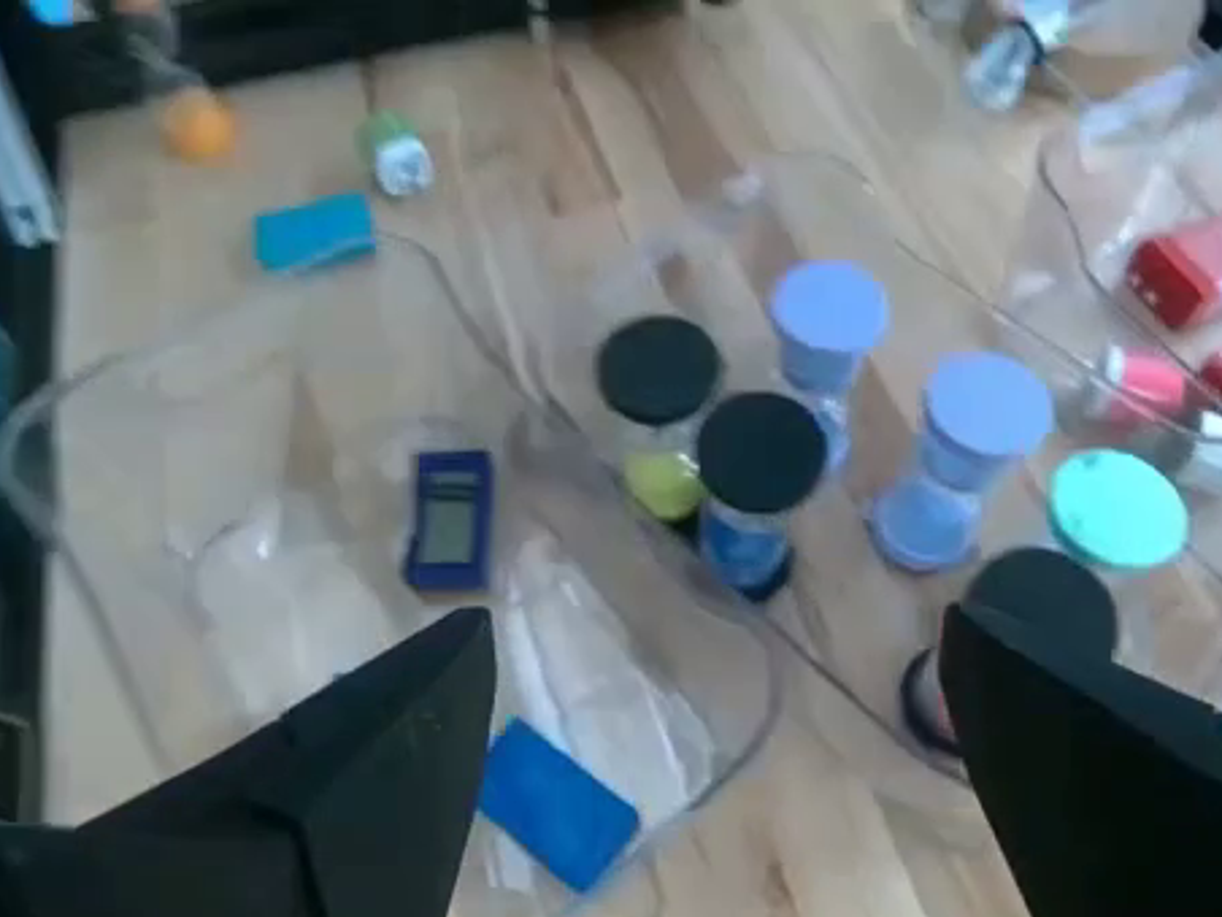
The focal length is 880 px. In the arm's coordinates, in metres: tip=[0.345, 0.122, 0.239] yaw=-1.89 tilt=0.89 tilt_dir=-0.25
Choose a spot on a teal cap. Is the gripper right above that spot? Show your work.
Teal cap: pixel (1117, 512)
Where the gripper would land: (735, 879)
Offset right in the image ~ 0.130 m
Offset up in the image ~ 0.100 m
Image right, in the arm's axes = (cos(yaw), sin(yaw)) = (cos(-1.89), sin(-1.89)) = (-0.314, -0.949)
Image up, in the arm's axes = (-sin(yaw), cos(yaw)) = (0.949, -0.314)
Move = offset right * image right + offset up * image up = 0.130 * (-0.314, -0.949) + 0.100 * (0.949, -0.314) = (0.054, -0.155) m
Target = tip + move = (0.345, 0.122) + (0.054, -0.155) = (0.399, -0.033) m
Distance to move = sqrt(0.054**2 + (-0.155)**2) = 0.164 m
Lined up (within 0.02 m)? 0.164 >= 0.02, so no
